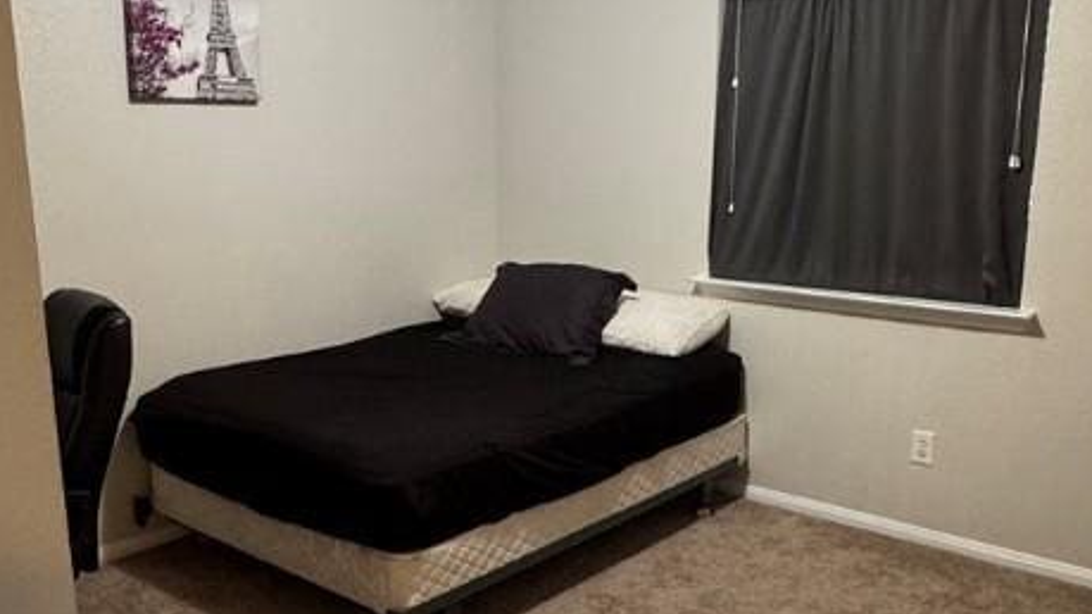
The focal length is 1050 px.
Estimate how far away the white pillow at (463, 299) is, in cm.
451.6
